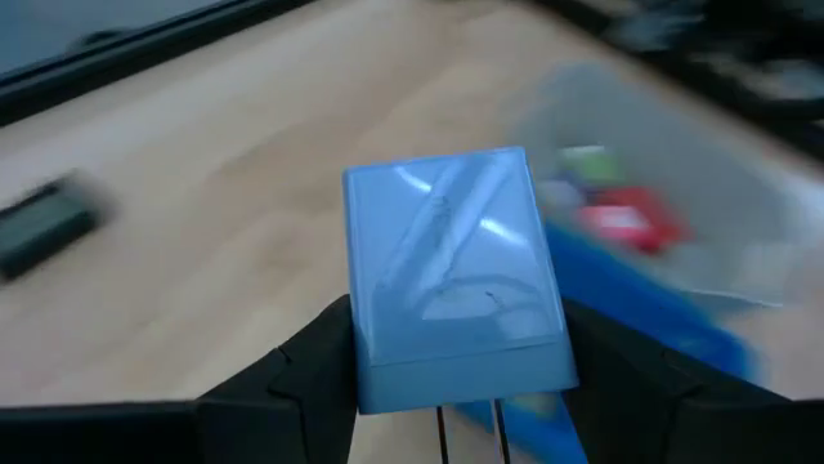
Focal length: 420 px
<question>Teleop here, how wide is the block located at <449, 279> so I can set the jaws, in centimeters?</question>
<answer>about 4 cm</answer>
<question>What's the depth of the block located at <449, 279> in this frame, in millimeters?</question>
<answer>about 90 mm</answer>
